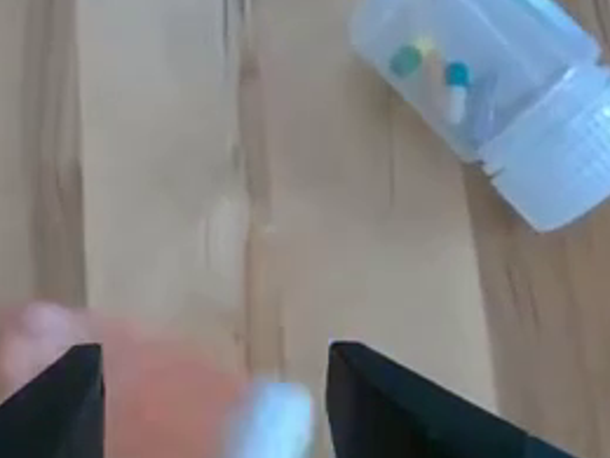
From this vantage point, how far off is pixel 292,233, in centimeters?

Looks like 17.6 centimetres.

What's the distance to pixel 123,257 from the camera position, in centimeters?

17.0 centimetres, roughly.

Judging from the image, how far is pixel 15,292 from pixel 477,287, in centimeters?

Straight line: 10.4 centimetres.

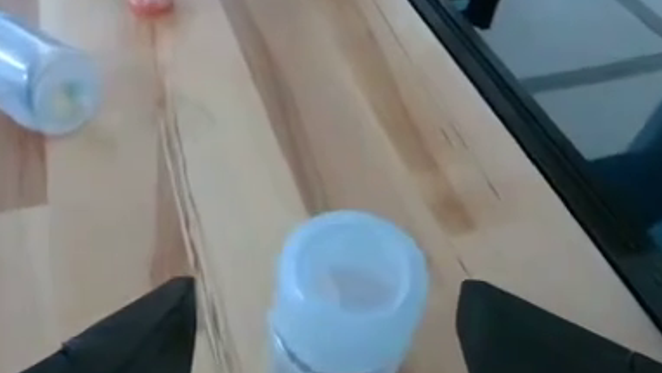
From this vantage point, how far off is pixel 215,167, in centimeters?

Looks like 21.0 centimetres.

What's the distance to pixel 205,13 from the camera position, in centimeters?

27.5 centimetres, roughly.

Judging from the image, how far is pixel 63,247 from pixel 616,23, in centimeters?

Straight line: 195.2 centimetres.

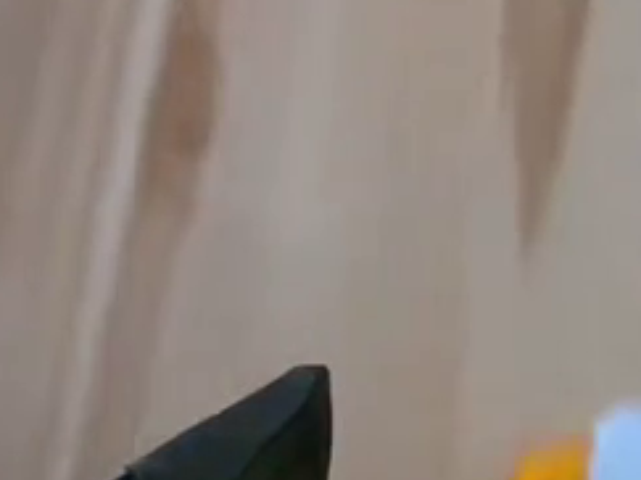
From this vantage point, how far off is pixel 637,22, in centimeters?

Looks like 26.9 centimetres.

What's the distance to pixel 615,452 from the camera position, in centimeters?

15.9 centimetres, roughly.

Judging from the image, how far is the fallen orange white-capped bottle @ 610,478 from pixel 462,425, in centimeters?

Straight line: 6.7 centimetres.

